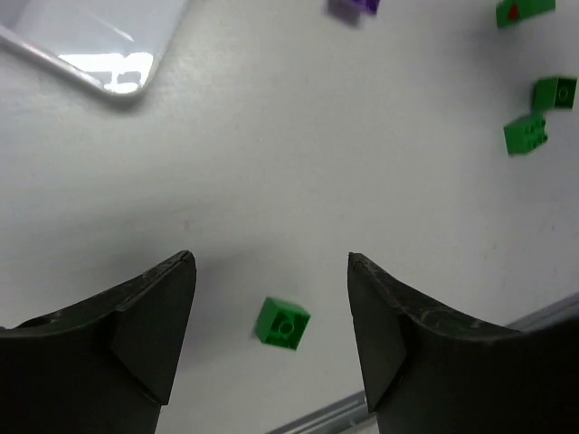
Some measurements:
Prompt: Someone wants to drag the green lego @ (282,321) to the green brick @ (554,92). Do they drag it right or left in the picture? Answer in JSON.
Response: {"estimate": "right"}

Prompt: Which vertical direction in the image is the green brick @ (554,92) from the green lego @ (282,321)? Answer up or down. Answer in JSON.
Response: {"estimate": "up"}

